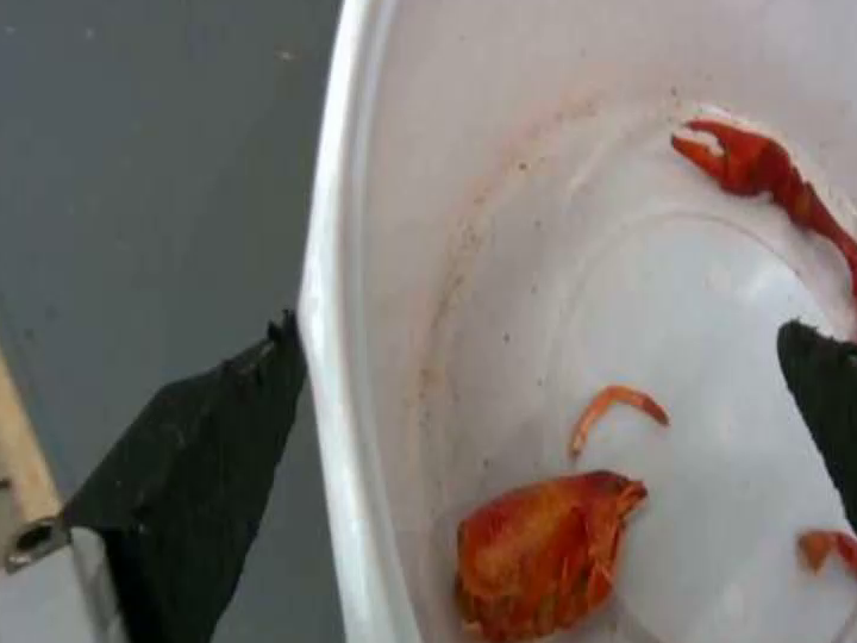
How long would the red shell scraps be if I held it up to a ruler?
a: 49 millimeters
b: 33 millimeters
a
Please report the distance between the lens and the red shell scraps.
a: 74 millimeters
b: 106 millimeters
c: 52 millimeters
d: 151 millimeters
d
